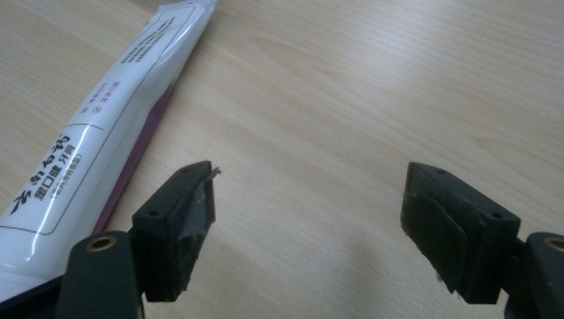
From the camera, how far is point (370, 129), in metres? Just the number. 0.159
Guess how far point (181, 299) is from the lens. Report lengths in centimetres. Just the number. 11.6
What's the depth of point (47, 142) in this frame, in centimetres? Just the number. 15.0
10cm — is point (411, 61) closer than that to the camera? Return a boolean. False
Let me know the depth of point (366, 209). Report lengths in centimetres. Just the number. 13.6
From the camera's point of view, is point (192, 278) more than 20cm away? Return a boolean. False
